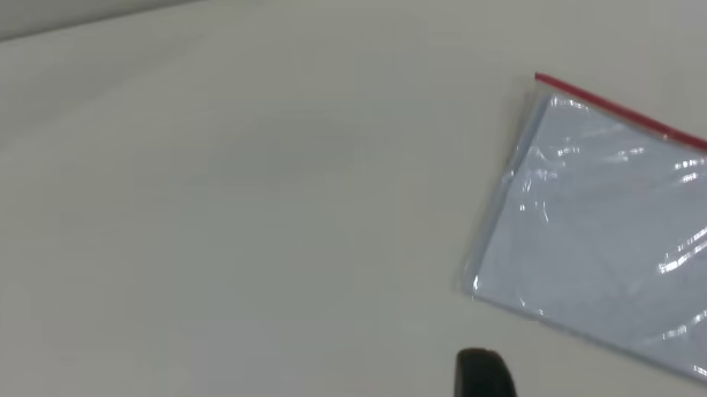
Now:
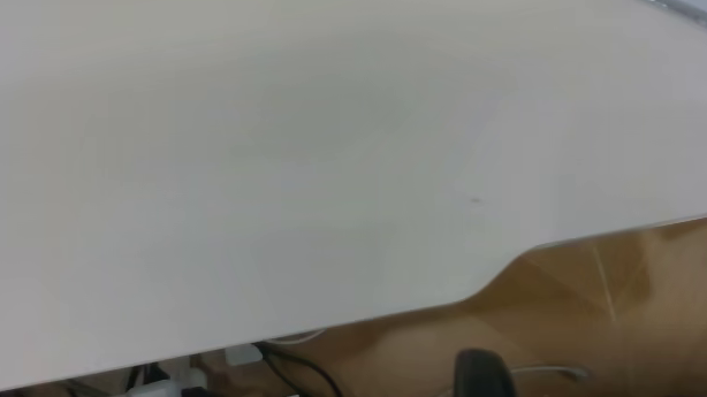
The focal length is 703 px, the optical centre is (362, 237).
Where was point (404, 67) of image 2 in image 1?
[373, 389]
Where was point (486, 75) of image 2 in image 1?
[434, 391]
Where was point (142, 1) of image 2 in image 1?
[178, 353]
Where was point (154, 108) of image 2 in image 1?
out of view
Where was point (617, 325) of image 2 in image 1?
out of view
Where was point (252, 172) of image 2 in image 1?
out of view
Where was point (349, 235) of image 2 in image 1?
out of view
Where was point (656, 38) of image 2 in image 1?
[554, 355]
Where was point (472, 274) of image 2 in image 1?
out of view
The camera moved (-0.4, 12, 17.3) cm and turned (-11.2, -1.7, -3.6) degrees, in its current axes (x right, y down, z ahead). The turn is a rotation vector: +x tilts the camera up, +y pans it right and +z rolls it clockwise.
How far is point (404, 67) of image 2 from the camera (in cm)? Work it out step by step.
Match in image 1: (373, 389)
Lens distortion: small
Corrected for the turn = (373, 389) rotated by (11.2, 1.7, 3.6) degrees = (388, 250)
Parallax in y = 250 - 67 = 183 px
Pixels from centre = 250 - 237 = 13 px
Depth = (focal length · move down - pixels from centre · move ahead) / parallax = (703 · 12 - 13 · 17.3) / 183 = (8436 - 224.9) / 183 = 8211.1 / 183 = 44.9 cm
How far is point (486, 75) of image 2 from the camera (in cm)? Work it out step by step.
Match in image 1: (434, 391)
Lens distortion: small
Corrected for the turn = (434, 391) rotated by (11.2, 1.7, 3.6) degrees = (448, 256)
Parallax in y = 256 - 75 = 181 px
Pixels from centre = 256 - 237 = 19 px
Depth = (focal length · move down - pixels from centre · move ahead) / parallax = (703 · 12 - 19 · 17.3) / 181 = (8436 - 328.7) / 181 = 8107.3 / 181 = 44.8 cm
